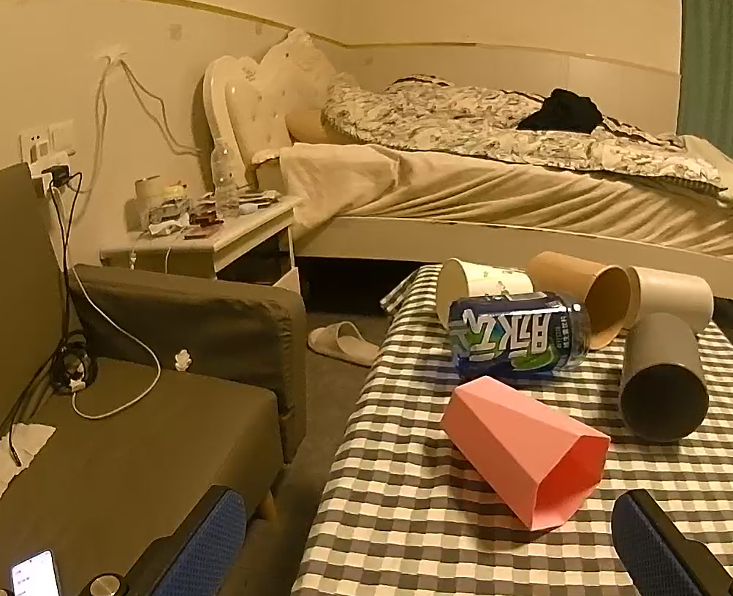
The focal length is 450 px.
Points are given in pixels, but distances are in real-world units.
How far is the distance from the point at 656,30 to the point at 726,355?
9.025 feet

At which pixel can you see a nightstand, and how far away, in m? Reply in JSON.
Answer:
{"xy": [246, 225], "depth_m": 1.068}

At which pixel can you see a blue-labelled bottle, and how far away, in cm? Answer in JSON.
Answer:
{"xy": [517, 335], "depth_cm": 33.3}

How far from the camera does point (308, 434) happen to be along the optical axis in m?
1.038

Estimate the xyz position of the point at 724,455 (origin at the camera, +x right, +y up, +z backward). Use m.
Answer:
(0.273, -0.112, -0.248)

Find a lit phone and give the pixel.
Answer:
(36, 577)

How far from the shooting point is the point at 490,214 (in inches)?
51.19

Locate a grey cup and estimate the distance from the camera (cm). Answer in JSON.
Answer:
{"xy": [663, 379], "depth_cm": 27.4}

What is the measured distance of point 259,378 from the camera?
2.465 feet

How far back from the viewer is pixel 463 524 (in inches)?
9.04

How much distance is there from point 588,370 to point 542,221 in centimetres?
99.7

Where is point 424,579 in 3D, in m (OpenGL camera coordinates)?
(0.027, -0.145, -0.199)

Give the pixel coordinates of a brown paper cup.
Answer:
(585,295)

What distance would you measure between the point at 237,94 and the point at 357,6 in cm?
162.0

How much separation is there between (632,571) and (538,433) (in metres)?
0.144

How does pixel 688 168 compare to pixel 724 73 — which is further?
pixel 724 73

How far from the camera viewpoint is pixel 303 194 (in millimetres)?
1424

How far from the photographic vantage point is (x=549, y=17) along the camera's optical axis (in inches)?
86.25

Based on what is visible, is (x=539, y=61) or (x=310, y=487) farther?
(x=539, y=61)

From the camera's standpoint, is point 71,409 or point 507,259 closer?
point 71,409

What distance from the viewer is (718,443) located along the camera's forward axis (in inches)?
10.25

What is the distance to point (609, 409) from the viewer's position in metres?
0.315

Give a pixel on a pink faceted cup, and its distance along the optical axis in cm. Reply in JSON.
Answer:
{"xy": [520, 456], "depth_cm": 21.3}
